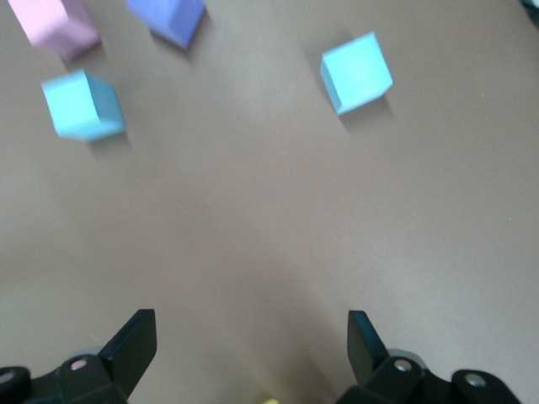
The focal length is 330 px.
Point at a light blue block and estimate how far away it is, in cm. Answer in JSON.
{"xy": [81, 100], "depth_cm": 39.8}
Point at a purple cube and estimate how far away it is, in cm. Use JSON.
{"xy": [171, 18], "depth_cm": 37.9}
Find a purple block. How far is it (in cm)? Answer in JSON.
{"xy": [59, 25], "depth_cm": 39.6}
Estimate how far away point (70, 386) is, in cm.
9.4
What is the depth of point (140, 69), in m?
0.448
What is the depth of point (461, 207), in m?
0.420
